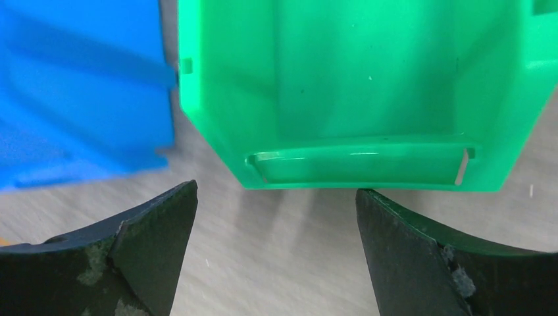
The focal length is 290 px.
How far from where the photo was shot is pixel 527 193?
0.451ft

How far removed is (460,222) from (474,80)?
0.074 meters

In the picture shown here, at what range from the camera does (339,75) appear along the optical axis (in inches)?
6.49

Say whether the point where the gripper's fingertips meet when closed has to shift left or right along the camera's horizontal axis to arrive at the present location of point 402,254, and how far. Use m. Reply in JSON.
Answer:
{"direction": "right", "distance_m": 0.043}

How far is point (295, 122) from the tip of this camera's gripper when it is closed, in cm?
4.8

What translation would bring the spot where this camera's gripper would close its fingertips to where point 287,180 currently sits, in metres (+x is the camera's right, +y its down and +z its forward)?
(0.006, -0.006, -0.008)

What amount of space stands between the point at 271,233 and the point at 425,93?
0.406 ft

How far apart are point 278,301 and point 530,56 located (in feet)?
0.592

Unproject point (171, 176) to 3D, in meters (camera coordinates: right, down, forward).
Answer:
(-0.083, 0.014, 0.216)

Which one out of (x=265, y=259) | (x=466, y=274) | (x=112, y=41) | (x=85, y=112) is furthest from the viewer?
(x=265, y=259)

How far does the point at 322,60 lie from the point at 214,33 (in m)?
0.071

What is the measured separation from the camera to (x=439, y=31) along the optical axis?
0.474ft

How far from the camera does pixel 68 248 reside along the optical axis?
64 mm

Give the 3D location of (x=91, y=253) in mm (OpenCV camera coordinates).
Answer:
(-46, 23, 68)

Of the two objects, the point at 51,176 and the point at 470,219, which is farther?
the point at 51,176

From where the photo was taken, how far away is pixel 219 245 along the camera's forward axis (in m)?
0.203

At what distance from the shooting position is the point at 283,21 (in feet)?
0.575

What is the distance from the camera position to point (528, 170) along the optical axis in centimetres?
13.7

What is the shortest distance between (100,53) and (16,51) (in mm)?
40

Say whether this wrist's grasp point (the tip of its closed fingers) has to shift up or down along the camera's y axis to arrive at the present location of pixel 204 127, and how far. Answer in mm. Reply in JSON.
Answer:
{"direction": "up", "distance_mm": 30}

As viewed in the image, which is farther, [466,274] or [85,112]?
[85,112]

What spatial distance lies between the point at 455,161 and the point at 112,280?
12.3cm

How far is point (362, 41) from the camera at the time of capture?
0.159 metres

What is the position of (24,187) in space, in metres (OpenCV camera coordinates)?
(-0.180, 0.020, 0.198)

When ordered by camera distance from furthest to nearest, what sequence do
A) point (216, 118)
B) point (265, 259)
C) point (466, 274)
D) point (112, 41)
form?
point (265, 259) → point (112, 41) → point (216, 118) → point (466, 274)

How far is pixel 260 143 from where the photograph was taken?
15.4cm
